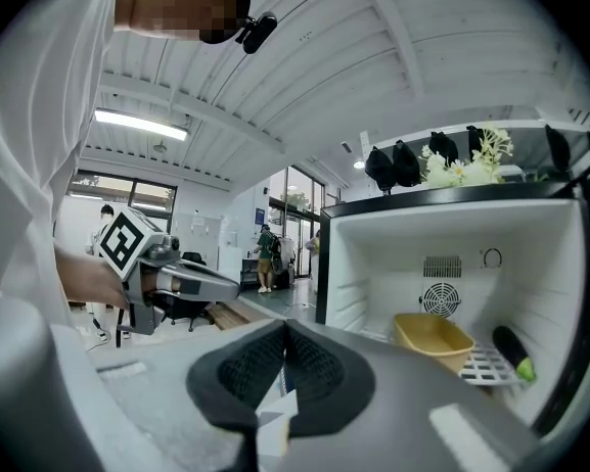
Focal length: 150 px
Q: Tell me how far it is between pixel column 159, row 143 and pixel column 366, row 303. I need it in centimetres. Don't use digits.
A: two hundred sixty-four centimetres
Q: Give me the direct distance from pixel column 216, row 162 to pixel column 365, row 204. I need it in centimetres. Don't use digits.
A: three hundred seventeen centimetres
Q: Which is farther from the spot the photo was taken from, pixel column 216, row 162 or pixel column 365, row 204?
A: pixel column 216, row 162
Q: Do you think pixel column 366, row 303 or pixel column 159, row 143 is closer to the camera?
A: pixel column 366, row 303
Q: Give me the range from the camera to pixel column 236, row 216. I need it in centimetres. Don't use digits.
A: three hundred fifty-three centimetres
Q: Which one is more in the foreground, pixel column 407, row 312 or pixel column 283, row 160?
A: pixel column 407, row 312
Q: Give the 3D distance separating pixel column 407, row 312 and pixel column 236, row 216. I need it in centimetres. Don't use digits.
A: three hundred sixty-nine centimetres
